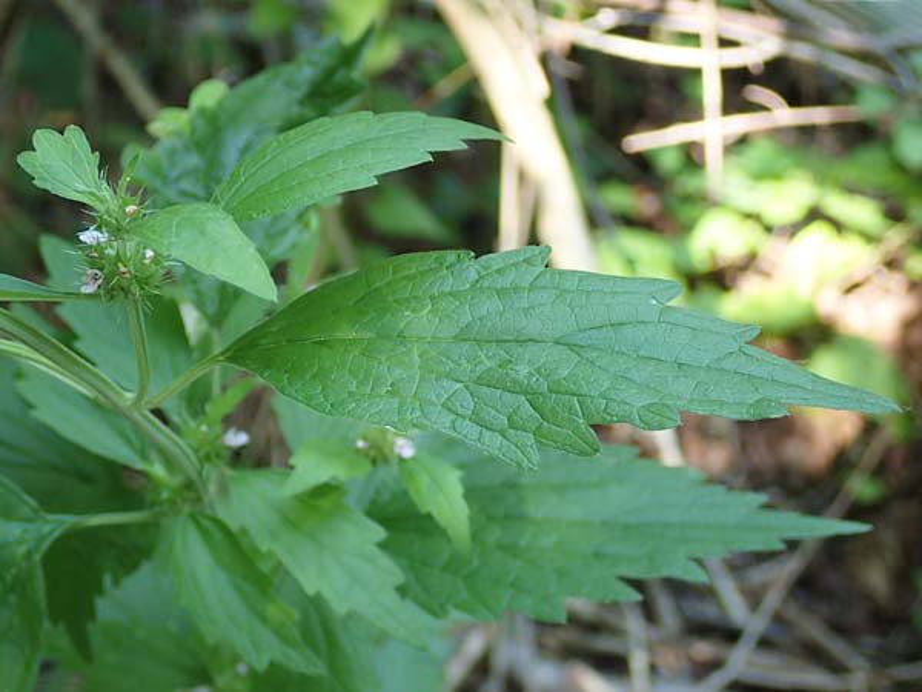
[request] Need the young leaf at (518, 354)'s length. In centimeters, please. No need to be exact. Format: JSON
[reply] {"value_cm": 8}
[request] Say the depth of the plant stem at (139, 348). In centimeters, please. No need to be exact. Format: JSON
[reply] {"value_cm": 20}
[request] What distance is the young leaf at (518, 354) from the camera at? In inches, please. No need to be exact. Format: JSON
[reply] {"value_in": 7}
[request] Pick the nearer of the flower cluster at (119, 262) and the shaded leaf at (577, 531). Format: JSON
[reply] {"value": "flower cluster"}
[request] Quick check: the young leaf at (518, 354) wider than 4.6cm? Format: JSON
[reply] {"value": false}
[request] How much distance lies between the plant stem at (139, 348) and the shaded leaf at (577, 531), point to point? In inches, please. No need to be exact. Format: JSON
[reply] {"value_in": 3}
